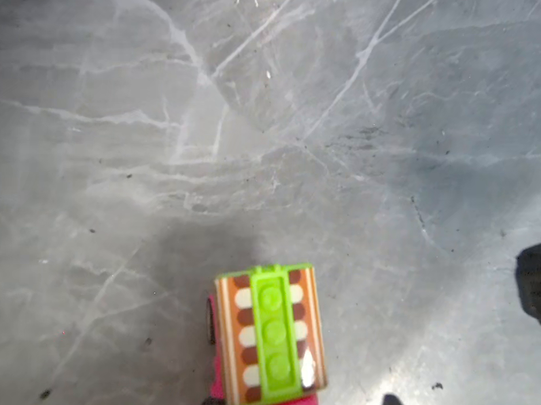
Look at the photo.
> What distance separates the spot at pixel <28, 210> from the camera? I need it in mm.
119 millimetres
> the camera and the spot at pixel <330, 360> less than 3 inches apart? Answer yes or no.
no
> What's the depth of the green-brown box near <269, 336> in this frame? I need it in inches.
3.6 inches
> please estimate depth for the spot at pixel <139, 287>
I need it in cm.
12.1 centimetres
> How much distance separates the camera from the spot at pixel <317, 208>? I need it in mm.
139 millimetres
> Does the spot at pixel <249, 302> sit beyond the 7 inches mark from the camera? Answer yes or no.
no
